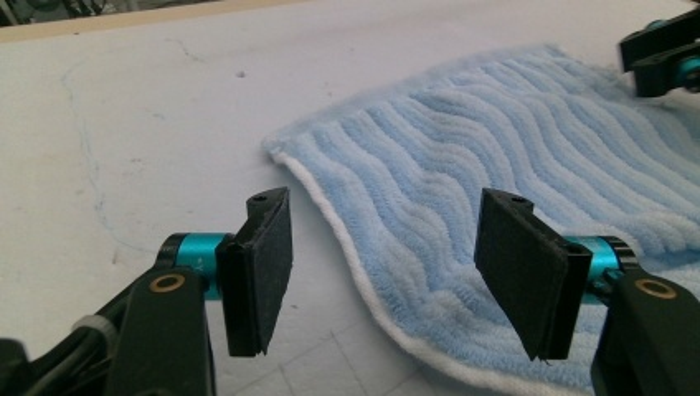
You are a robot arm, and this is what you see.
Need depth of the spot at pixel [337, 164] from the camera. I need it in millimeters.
171
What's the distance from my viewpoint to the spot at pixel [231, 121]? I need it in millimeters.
196
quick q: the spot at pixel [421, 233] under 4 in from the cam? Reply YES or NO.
NO
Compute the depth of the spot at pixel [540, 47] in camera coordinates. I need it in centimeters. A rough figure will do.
28
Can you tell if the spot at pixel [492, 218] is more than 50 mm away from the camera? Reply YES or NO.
YES
